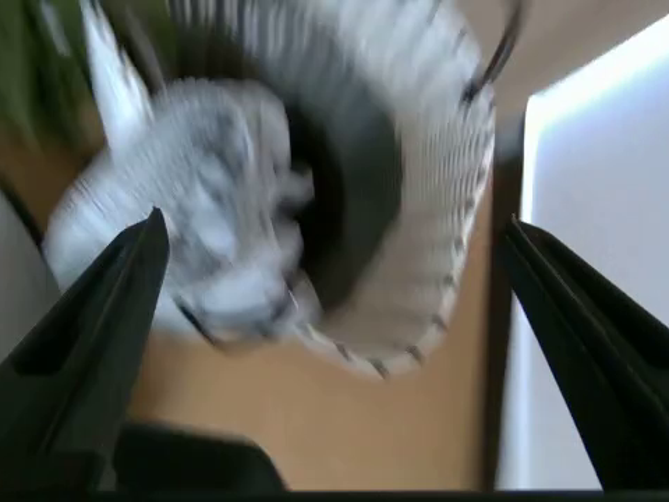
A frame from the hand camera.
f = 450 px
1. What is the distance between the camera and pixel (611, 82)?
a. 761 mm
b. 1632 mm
a. 761 mm
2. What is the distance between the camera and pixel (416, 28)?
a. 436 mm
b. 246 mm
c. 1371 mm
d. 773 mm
a. 436 mm
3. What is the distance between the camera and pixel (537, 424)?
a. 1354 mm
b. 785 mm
b. 785 mm
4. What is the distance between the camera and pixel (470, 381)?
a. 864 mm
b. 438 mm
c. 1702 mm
a. 864 mm
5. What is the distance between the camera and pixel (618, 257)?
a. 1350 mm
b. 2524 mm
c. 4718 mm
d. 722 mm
d. 722 mm
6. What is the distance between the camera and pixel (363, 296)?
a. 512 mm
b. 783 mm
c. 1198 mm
a. 512 mm
